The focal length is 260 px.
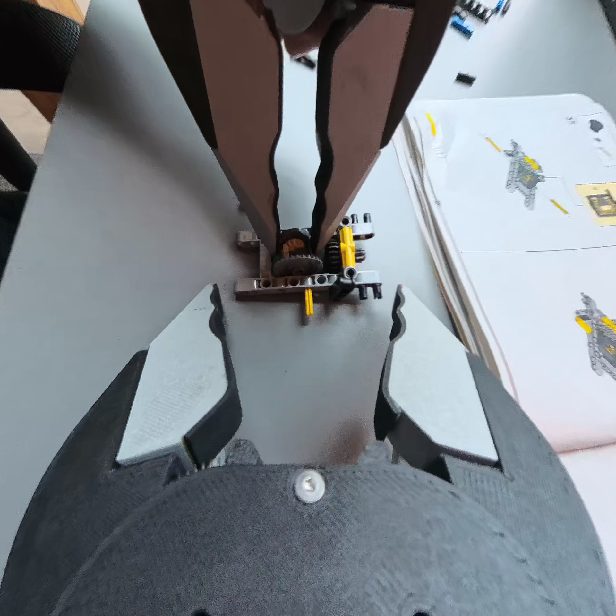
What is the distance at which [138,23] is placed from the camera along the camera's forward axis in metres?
0.21

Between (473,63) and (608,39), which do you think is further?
(608,39)

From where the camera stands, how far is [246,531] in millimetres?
44

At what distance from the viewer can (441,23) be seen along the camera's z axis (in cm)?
8.4

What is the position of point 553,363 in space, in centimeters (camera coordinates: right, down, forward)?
(13.9, 3.2, 14.7)

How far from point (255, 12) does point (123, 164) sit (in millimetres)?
149

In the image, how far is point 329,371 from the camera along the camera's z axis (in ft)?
0.49

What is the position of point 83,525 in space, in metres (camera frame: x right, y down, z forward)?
(-0.041, 0.040, 0.047)

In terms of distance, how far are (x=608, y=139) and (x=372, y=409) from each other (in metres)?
0.31

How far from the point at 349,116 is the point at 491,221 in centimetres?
13.9

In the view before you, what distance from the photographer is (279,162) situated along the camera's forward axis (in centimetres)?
18.8

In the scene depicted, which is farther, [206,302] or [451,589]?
[206,302]

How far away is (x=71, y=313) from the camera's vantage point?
146 mm

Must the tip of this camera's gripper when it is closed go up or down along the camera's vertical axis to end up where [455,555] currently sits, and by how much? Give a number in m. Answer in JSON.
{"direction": "down", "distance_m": 0.054}

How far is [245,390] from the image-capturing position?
0.14 metres

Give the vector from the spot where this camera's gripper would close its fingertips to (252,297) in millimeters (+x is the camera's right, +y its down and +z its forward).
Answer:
(-34, 7, 5)

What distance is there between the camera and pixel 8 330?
5.52 inches

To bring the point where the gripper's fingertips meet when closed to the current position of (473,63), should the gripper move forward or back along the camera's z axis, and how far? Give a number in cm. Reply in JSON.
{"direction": "forward", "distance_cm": 8.4}

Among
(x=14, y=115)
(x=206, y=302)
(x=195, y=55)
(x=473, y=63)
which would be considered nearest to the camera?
(x=195, y=55)

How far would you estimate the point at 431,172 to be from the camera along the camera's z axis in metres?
0.19

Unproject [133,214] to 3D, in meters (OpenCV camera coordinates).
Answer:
(-0.112, -0.060, 0.166)

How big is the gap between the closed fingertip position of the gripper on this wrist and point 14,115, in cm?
154.4

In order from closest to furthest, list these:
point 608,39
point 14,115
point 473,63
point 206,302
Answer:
point 206,302, point 473,63, point 608,39, point 14,115

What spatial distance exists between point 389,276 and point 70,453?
164mm

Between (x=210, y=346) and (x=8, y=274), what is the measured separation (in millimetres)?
154

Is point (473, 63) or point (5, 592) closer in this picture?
point (5, 592)

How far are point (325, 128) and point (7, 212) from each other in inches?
13.56
